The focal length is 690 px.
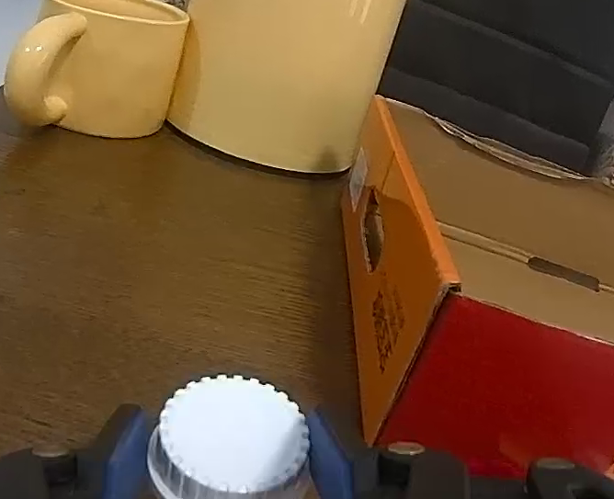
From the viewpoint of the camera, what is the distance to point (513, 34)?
0.542 meters

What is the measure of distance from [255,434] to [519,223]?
0.330m

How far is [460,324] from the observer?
0.195 metres

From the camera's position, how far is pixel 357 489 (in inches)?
4.07

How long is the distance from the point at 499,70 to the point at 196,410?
491 millimetres

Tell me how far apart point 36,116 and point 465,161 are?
0.254 meters

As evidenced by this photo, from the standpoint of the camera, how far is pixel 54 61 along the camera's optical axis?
1.121 feet

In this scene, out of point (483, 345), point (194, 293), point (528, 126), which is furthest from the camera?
point (528, 126)

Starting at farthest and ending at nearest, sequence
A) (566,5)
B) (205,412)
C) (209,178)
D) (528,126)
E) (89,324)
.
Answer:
1. (528,126)
2. (566,5)
3. (209,178)
4. (89,324)
5. (205,412)

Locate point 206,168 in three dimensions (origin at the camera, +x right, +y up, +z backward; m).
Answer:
(-0.060, 0.048, -0.405)

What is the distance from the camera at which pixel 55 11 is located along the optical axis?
0.364 m

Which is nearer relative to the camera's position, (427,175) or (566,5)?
(427,175)

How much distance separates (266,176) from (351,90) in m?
0.078

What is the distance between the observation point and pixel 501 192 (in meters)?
0.420

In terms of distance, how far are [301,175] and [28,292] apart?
0.233 metres

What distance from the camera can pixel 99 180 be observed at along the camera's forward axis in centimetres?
34.7

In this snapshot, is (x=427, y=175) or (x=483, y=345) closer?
(x=483, y=345)

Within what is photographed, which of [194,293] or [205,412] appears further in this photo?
[194,293]

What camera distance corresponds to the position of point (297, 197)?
409mm

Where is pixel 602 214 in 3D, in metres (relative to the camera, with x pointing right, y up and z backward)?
(0.196, 0.023, -0.425)

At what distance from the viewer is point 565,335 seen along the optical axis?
0.196 metres

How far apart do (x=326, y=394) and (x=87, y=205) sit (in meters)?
0.153

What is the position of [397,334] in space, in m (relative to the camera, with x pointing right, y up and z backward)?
(0.031, -0.028, -0.228)
